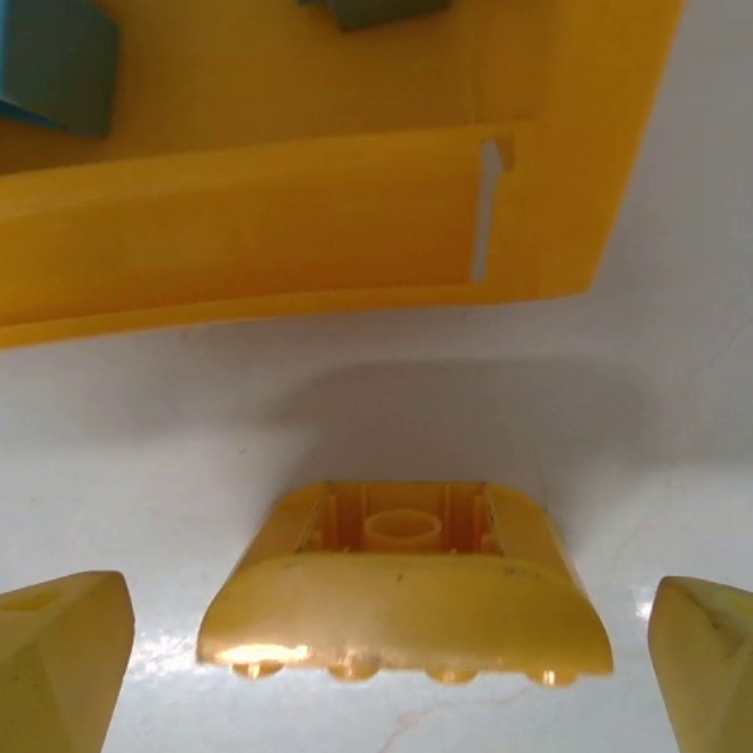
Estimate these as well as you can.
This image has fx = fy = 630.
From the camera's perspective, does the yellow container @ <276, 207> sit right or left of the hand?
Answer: Left.
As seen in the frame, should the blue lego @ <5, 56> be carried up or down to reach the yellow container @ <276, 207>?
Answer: Down.
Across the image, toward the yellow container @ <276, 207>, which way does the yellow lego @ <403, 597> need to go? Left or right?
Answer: Left.
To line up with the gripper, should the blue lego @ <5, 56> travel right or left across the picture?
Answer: Right.
